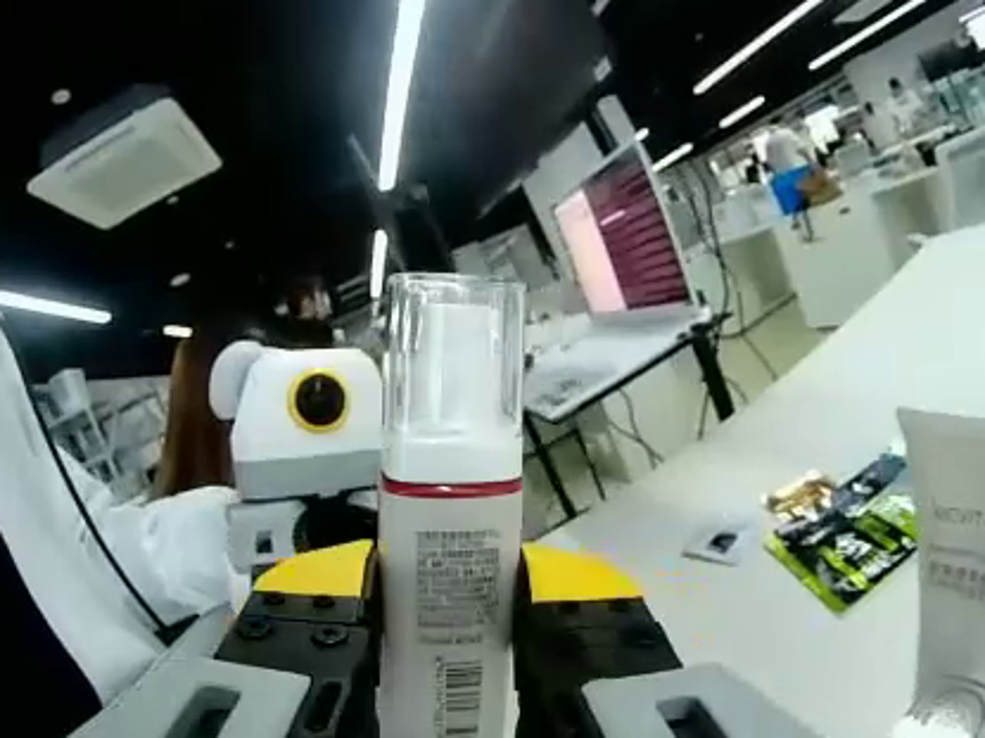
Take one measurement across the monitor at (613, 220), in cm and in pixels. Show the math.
Actual span ≈ 21.5 cm
Endpoints: (596, 172), (643, 306)
Span in the image = sqrt((643 - 596)^2 + (306 - 172)^2) = 142 px
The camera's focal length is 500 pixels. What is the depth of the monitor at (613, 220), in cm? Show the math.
Depth = focal length * actual span / span in the image = 500 * 21.5 / 142 = 75.7 cm
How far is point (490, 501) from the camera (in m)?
0.095
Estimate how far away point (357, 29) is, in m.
2.339
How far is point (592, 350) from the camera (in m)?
0.753
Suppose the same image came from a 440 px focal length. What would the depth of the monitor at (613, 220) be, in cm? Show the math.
Depth = focal length * actual span / span in the image = 440 * 21.5 / 142 = 66.6 cm
